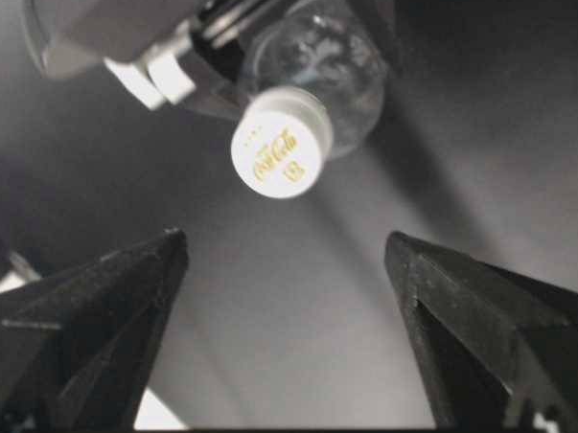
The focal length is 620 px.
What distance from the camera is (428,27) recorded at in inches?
14.25

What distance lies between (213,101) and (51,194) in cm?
22.1

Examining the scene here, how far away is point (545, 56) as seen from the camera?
0.356m

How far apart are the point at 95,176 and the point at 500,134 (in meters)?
0.278

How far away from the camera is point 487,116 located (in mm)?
376

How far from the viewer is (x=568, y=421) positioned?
0.075 metres

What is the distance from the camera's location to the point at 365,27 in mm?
283

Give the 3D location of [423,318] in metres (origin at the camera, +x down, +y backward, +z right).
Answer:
(0.022, -0.132, 0.028)

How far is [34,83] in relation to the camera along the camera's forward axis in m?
0.428

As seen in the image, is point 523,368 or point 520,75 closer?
point 523,368

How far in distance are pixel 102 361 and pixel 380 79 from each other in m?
0.189

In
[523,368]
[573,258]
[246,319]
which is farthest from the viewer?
[246,319]

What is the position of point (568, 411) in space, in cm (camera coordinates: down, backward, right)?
(2.3, -7.5, 3.4)

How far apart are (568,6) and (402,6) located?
9.0cm

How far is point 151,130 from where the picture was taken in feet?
1.393

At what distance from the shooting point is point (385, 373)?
0.472 metres

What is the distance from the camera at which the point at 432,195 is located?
40.4cm

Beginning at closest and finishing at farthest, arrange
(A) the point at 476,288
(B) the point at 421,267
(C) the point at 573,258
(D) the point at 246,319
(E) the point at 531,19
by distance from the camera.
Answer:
1. (A) the point at 476,288
2. (B) the point at 421,267
3. (E) the point at 531,19
4. (C) the point at 573,258
5. (D) the point at 246,319

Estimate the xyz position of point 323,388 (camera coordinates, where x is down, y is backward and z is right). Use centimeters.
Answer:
(13.6, -49.2, 2.7)

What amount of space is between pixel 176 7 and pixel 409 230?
0.265 m

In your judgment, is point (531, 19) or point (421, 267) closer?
point (421, 267)

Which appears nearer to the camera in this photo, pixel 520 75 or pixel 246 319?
pixel 520 75

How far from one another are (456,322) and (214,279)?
0.369 meters
